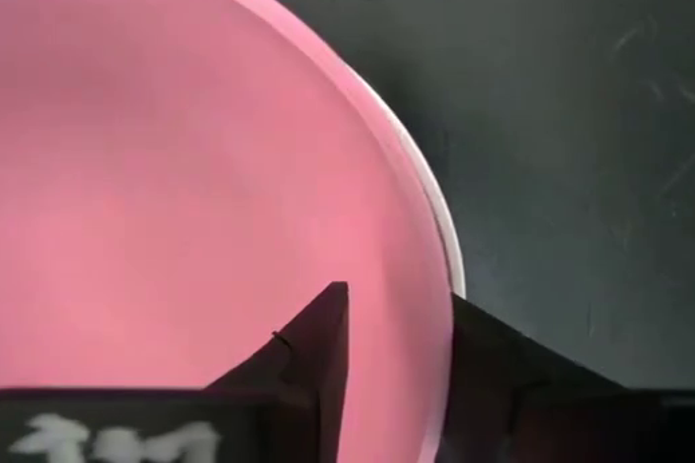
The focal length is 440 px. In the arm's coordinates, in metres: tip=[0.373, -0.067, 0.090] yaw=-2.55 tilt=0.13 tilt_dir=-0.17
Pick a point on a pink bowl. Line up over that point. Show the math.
Pink bowl: at (161, 167)
Spot straight below the gripper: (384, 211)
Offset right in the picture: about -0.083 m
Offset up in the picture: about 0.023 m
Picture right, in the arm's axes = (cos(yaw), sin(yaw)) = (cos(-2.55), sin(-2.55)) = (-0.830, -0.558)
Picture up, in the arm's axes = (-sin(yaw), cos(yaw)) = (0.558, -0.830)
Move = offset right * picture right + offset up * picture up = -0.083 * (-0.830, -0.558) + 0.023 * (0.558, -0.830) = (0.082, 0.027) m
New position = tip + move = (0.373, -0.067) + (0.082, 0.027) = (0.455, -0.040) m
Distance to move = sqrt(0.082^2 + 0.027^2) = 0.086 m
Lined up to begin with (within 0.02 m)? 0.086 >= 0.02, so no
